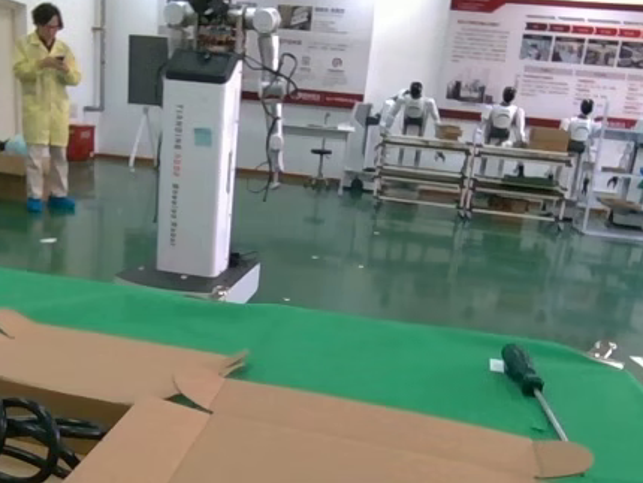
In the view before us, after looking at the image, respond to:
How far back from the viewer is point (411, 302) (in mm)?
3480

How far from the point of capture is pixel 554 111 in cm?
639.9

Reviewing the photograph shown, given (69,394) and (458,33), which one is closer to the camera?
(69,394)

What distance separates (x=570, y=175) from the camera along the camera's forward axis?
6.018 meters

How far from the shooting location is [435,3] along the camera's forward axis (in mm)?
6402

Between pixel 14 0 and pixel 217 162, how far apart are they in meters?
4.752

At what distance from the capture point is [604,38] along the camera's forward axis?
246.60 inches

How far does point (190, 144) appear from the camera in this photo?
98.52 inches

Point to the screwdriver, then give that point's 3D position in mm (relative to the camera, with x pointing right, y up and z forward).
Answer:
(528, 376), at (227, -148, 643)

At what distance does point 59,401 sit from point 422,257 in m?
4.100

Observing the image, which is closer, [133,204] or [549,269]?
[549,269]

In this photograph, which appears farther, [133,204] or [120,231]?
[133,204]

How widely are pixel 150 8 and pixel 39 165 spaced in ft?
9.040

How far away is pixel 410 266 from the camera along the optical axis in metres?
4.186

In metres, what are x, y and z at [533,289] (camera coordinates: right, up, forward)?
(1.405, -0.324, 3.951)

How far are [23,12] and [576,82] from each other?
5765 mm

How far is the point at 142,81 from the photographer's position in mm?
5894

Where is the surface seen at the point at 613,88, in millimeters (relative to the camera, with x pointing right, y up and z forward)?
(3034, 1574, 6346)
